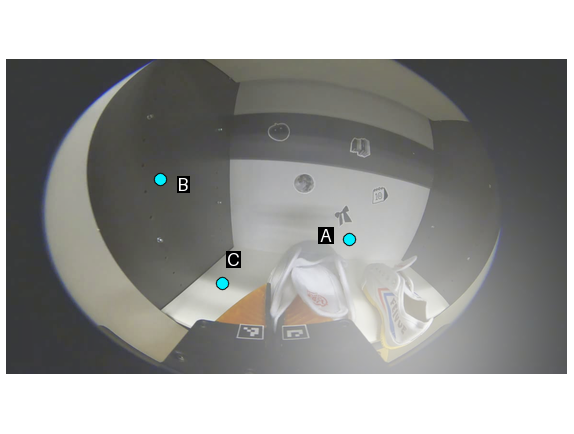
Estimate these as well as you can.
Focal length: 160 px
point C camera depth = 0.215 metres.
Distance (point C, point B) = 0.200 metres.
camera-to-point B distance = 0.118 metres.
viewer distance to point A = 0.333 metres.
